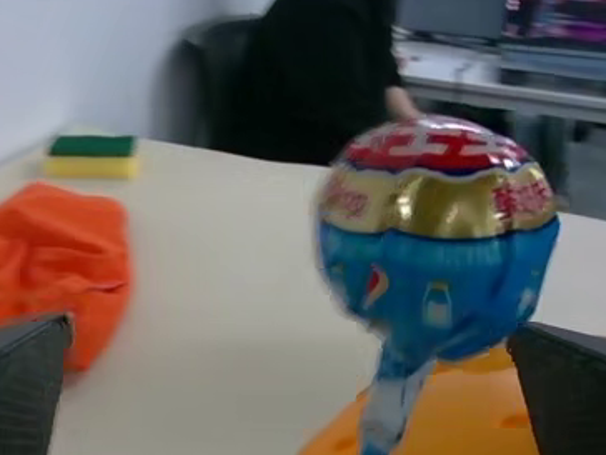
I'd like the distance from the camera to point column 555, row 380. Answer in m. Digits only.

0.093

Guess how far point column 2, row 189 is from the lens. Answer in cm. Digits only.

67.5

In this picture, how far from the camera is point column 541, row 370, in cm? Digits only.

9.7

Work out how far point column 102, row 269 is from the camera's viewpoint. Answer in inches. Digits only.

19.3

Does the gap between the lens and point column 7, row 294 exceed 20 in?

no

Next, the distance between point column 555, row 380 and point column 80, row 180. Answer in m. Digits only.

0.706

